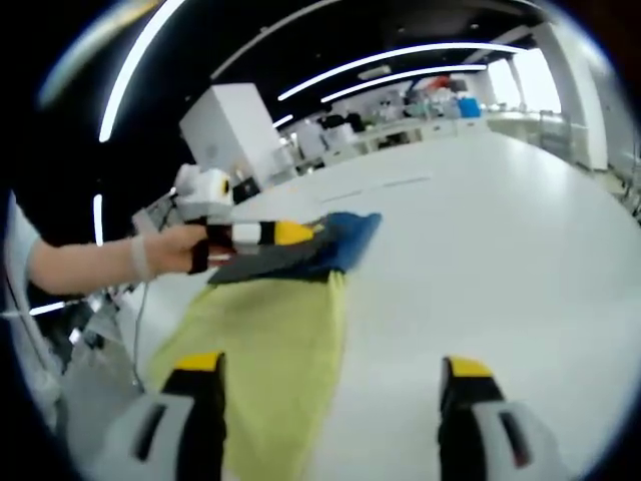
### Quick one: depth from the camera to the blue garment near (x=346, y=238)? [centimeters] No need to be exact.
31 cm

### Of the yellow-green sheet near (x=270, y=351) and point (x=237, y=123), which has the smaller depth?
the yellow-green sheet near (x=270, y=351)

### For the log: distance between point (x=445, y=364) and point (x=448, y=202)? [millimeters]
285 mm

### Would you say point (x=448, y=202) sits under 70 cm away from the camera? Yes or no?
yes

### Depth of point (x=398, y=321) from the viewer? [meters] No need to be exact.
0.17 m

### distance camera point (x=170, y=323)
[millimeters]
347 mm

